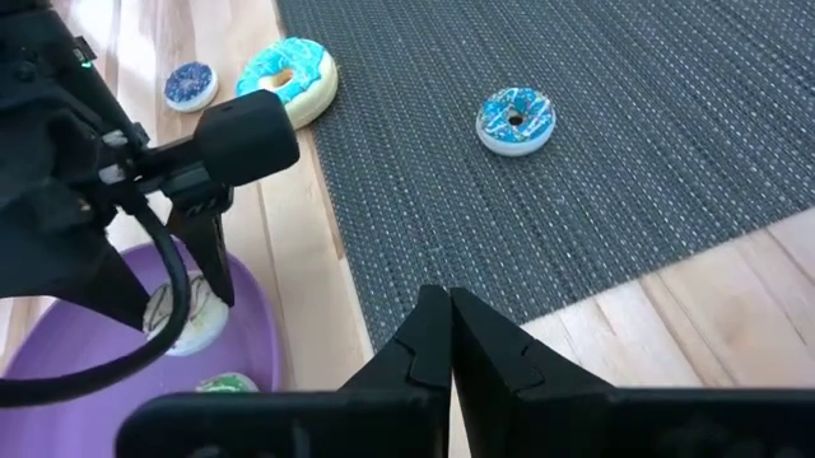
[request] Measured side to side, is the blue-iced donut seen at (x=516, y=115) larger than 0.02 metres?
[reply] yes
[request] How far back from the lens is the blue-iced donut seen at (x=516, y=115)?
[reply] about 0.268 metres
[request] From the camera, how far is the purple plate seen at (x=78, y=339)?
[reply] about 0.268 metres
